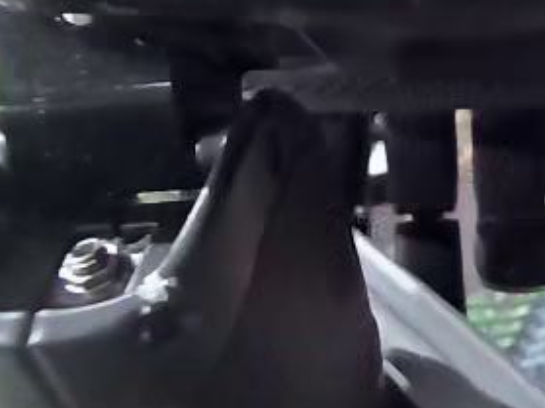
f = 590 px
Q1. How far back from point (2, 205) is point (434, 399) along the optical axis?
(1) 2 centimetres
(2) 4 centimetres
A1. 2

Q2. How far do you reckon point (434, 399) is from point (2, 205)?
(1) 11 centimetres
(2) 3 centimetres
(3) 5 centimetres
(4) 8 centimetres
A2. 4

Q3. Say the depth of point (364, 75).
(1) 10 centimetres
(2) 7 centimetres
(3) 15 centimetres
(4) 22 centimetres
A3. 2

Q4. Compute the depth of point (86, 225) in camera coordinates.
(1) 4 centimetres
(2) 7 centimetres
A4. 2

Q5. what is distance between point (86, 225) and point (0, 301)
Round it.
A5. 1 centimetre

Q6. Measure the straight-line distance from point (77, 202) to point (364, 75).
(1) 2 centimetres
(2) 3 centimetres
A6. 2

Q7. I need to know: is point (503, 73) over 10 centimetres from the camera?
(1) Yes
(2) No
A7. 2

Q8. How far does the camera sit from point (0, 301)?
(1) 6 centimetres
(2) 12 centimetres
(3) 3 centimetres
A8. 1

